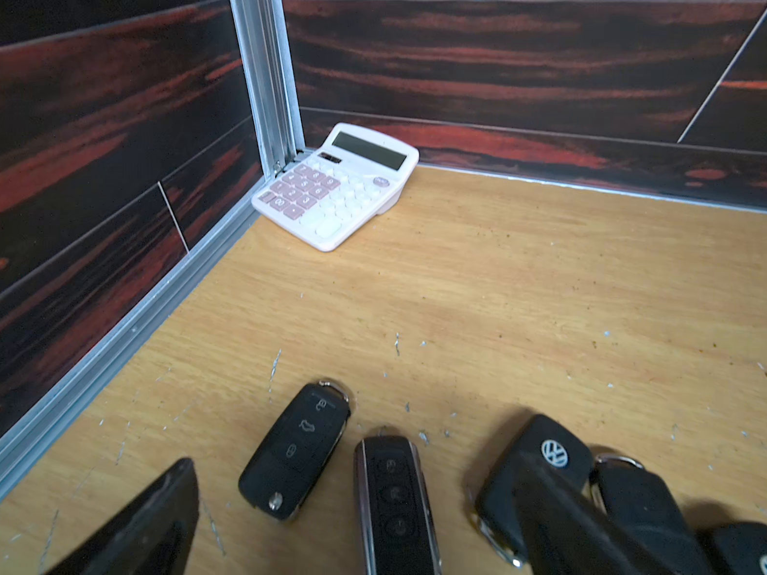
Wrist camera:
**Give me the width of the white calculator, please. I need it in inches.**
about 5.7 in

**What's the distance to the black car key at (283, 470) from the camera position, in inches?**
about 6.5 in

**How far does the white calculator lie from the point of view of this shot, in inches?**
about 13.4 in

